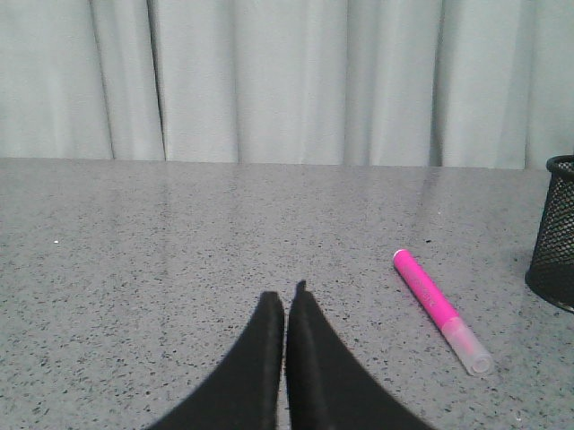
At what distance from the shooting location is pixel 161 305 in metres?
0.300

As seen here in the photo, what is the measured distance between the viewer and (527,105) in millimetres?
666

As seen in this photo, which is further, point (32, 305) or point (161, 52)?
point (161, 52)

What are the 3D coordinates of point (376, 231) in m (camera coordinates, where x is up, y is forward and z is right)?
(-0.034, 0.434, 0.087)

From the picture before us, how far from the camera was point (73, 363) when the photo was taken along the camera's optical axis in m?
0.246

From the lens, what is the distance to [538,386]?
244 mm

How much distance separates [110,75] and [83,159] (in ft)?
0.402

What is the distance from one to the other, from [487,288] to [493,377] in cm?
10.2

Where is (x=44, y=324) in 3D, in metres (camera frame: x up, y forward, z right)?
(-0.079, 0.277, -0.151)

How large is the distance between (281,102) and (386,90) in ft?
0.488

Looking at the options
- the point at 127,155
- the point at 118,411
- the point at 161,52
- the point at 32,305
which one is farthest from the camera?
the point at 127,155

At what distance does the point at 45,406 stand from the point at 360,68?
21.73 inches

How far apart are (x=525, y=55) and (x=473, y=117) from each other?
107mm

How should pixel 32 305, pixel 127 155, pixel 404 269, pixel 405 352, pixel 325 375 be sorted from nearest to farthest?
pixel 325 375
pixel 405 352
pixel 32 305
pixel 404 269
pixel 127 155

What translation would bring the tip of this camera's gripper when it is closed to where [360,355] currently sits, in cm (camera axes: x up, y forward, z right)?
(-6.0, 14.5, 4.3)

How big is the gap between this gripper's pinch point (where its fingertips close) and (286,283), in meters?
0.219

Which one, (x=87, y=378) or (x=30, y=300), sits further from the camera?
(x=30, y=300)

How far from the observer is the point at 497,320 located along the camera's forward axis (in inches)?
11.86

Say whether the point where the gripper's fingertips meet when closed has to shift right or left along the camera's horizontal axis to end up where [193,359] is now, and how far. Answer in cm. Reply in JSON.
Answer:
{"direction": "left", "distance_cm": 5.3}

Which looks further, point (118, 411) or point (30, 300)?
point (30, 300)

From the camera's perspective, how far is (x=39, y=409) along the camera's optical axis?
0.215m

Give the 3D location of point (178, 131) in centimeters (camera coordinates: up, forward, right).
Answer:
(9.2, 61.6, -15.1)

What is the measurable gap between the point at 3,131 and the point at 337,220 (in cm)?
48.5

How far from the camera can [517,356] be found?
0.878 feet

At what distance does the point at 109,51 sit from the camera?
0.576 metres

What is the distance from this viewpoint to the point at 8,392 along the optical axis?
0.737ft

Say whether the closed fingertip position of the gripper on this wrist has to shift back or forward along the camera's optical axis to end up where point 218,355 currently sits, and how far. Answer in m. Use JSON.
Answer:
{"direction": "forward", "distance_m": 0.140}
